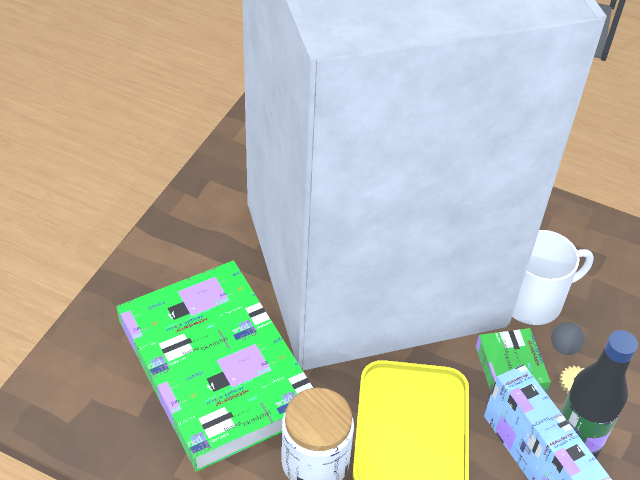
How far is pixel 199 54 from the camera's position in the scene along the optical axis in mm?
3025

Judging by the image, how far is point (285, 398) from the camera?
3.969ft

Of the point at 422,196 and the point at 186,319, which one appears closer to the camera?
the point at 422,196

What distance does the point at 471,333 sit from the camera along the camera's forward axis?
1321mm

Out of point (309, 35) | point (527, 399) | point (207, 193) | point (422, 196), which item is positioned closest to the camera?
point (309, 35)

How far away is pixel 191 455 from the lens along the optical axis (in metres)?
1.17

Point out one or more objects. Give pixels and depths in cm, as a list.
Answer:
- ball (567,338): 127.8 cm
- mug (549,263): 135.7 cm

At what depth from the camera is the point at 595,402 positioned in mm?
1091

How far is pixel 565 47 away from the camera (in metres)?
0.96

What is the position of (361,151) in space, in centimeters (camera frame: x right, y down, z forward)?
(4.1, -8.8, 99.6)

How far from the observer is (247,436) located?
1186 mm

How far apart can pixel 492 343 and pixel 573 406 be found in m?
0.18

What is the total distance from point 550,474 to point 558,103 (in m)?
0.42

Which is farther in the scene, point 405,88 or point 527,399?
point 527,399

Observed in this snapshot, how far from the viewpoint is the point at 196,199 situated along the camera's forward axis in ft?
4.79

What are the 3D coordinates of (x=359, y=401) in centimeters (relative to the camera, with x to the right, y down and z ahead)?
(4.9, 20.0, 123.6)

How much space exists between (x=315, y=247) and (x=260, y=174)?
0.757ft

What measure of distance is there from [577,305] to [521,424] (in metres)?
0.27
